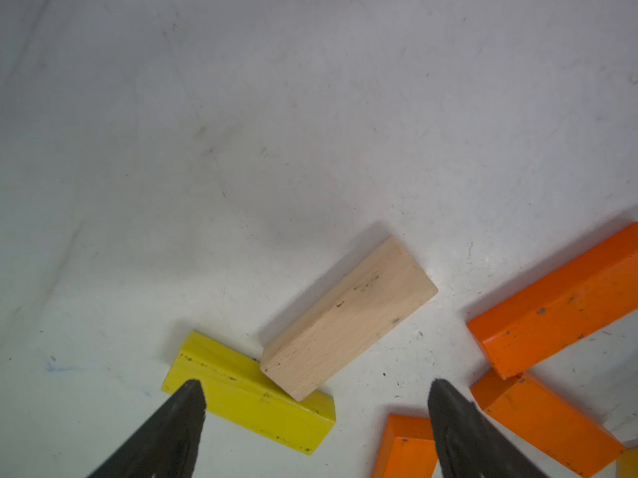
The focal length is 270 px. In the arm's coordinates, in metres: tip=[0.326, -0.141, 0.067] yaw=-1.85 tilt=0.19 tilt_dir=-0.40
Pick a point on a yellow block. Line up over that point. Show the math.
Yellow block: pixel (245, 399)
Where the gripper would land: (308, 332)
Gap right in the picture ≈ -0.033 m
Gap up in the picture ≈ -0.038 m
Picture right, in the arm's axes = (cos(yaw), sin(yaw)) = (cos(-1.85), sin(-1.85)) = (-0.276, -0.961)
Picture up, in the arm's axes = (-sin(yaw), cos(yaw)) = (0.961, -0.276)
Move = gap right × picture right + gap up × picture up = -0.033 × (-0.276, -0.961) + (-0.038) × (0.961, -0.276) = (-0.027, 0.042) m
Goal = tip + move = (0.326, -0.141) + (-0.027, 0.042) = (0.299, -0.099) m
Length of the move = √((-0.027)² + 0.042²) = 0.050 m
Lined up before moving (within 0.02 m)? 0.050 ≥ 0.02, so no
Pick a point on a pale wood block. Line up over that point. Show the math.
Pale wood block: pixel (386, 287)
Where the gripper would land: (308, 332)
Gap right in the picture ≈ 0.034 m
Gap up in the picture ≈ 0.022 m
Picture right, in the arm's axes = (cos(yaw), sin(yaw)) = (cos(-1.85), sin(-1.85)) = (-0.276, -0.961)
Picture up, in the arm's axes = (-sin(yaw), cos(yaw)) = (0.961, -0.276)
Move = gap right × picture right + gap up × picture up = 0.034 × (-0.276, -0.961) + 0.022 × (0.961, -0.276) = (0.012, -0.039) m
Goal = tip + move = (0.326, -0.141) + (0.012, -0.039) = (0.338, -0.180) m
Length of the move = √(0.012² + (-0.039)²) = 0.041 m
Lined up before moving (within 0.02 m)? 0.041 ≥ 0.02, so no
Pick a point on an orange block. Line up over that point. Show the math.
Orange block: pixel (628, 269)
Where the gripper would land: (308, 332)
Gap right in the picture ≈ 0.140 m
Gap up in the picture ≈ 0.030 m
Picture right, in the arm's axes = (cos(yaw), sin(yaw)) = (cos(-1.85), sin(-1.85)) = (-0.276, -0.961)
Picture up, in the arm's axes = (-sin(yaw), cos(yaw)) = (0.961, -0.276)
Move = gap right × picture right + gap up × picture up = 0.140 × (-0.276, -0.961) + 0.030 × (0.961, -0.276) = (-0.010, -0.143) m
Goal = tip + move = (0.326, -0.141) + (-0.010, -0.143) = (0.316, -0.284) m
Length of the move = √((-0.010)² + (-0.143)²) = 0.143 m
Lined up before moving (within 0.02 m)? 0.143 ≥ 0.02, so no
